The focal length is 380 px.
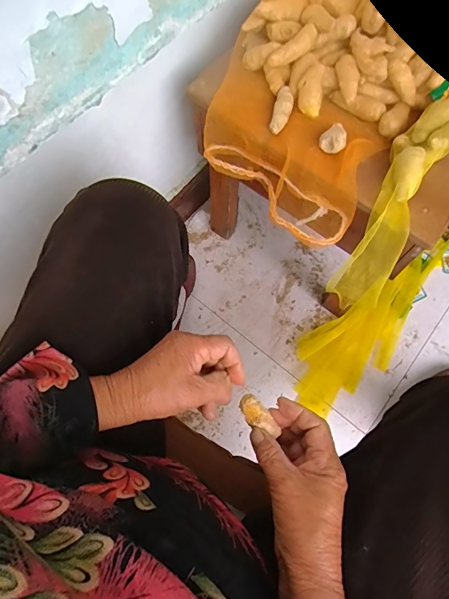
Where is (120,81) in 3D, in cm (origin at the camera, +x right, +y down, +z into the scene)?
(-14.5, -30.4, 53.4)

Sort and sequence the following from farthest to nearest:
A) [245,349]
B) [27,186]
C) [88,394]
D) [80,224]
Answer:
1. [245,349]
2. [27,186]
3. [80,224]
4. [88,394]

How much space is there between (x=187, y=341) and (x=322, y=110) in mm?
395

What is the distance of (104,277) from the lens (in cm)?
35.6

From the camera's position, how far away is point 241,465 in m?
0.47

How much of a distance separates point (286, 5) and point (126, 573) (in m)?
0.66

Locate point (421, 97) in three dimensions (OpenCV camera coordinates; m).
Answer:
(0.262, -0.270, 0.511)

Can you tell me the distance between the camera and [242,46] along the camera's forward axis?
1.833ft

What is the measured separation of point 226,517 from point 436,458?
7.27 inches

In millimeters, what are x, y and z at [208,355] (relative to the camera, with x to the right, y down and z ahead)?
(-14, 50, 339)

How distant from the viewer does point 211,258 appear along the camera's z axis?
910 millimetres

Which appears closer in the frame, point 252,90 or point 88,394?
point 88,394

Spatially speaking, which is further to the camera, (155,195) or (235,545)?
(155,195)

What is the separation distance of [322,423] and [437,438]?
0.10m

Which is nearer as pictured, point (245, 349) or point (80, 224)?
point (80, 224)

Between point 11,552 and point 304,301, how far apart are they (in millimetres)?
762

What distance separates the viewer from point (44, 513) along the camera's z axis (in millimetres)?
203

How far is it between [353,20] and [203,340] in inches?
19.34

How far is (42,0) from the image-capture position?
397 millimetres

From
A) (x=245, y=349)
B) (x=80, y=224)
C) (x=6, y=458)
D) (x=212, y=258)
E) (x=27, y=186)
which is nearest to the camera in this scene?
(x=6, y=458)

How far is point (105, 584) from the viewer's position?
19.0 centimetres

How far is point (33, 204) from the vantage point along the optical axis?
0.55 m

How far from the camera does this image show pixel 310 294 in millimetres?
874
